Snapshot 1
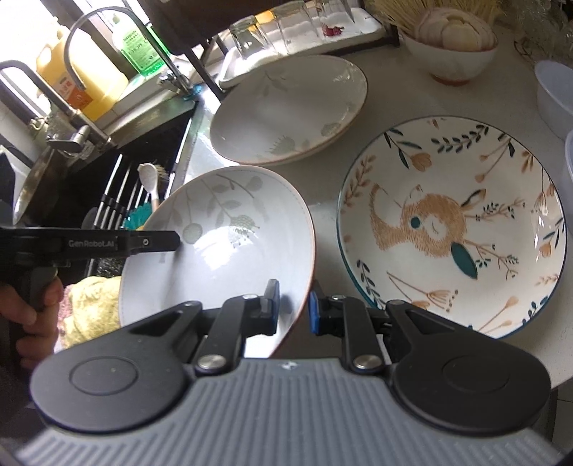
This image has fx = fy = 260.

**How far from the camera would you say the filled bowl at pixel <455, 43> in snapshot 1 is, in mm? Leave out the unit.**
170

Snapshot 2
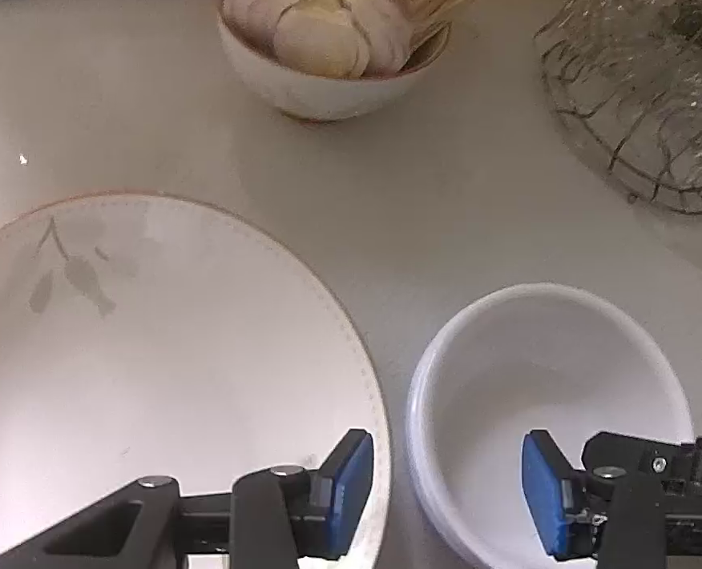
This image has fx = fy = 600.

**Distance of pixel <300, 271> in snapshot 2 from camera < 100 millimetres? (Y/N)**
N.

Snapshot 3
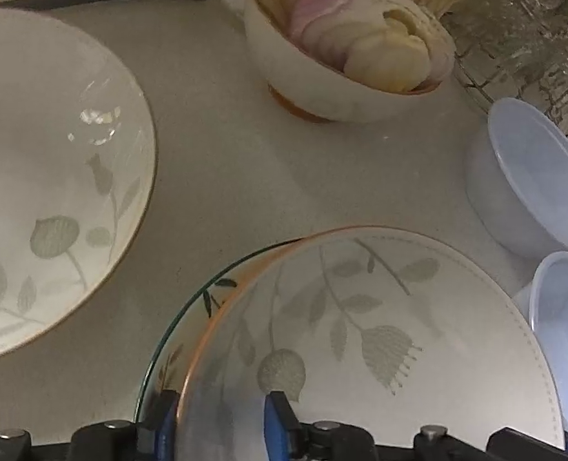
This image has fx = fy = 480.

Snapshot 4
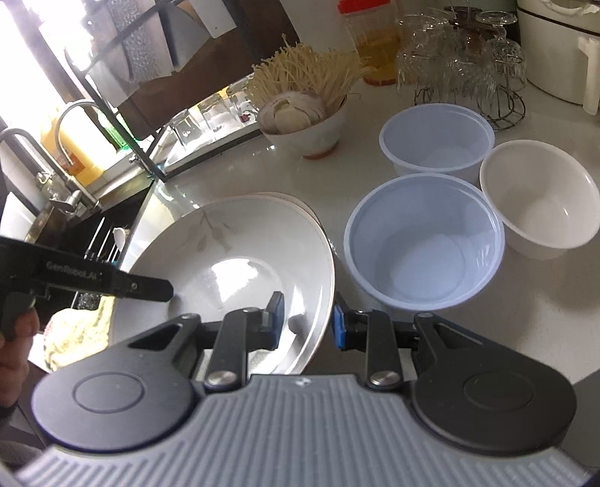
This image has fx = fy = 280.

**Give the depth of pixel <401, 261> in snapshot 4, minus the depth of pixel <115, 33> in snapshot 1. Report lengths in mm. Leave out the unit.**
-162

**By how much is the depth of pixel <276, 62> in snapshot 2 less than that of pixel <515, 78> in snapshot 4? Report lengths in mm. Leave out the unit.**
59

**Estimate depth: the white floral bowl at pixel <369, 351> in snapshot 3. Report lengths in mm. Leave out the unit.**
194

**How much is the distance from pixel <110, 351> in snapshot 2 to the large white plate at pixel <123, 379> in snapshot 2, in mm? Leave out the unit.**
12

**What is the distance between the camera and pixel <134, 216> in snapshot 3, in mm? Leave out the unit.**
177

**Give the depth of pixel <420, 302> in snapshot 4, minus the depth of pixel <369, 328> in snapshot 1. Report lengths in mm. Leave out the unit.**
124

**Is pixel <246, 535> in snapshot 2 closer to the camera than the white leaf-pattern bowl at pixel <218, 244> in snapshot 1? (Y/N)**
Y.

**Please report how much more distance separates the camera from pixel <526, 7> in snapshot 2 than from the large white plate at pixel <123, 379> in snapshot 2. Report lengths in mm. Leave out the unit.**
180

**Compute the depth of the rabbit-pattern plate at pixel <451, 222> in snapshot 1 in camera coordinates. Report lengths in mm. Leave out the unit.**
174

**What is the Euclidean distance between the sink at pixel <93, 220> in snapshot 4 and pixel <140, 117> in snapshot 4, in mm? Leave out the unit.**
384

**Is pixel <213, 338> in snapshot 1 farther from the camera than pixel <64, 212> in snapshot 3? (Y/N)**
N.

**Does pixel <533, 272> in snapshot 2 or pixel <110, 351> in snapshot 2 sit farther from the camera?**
pixel <533, 272> in snapshot 2

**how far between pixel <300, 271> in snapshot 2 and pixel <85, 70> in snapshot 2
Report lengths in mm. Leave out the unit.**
201

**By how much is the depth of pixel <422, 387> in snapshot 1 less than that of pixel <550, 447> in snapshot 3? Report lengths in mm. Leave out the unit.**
119

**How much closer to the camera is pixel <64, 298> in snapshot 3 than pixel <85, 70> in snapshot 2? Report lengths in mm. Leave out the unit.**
133

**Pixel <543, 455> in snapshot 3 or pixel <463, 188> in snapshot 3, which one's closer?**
pixel <543, 455> in snapshot 3

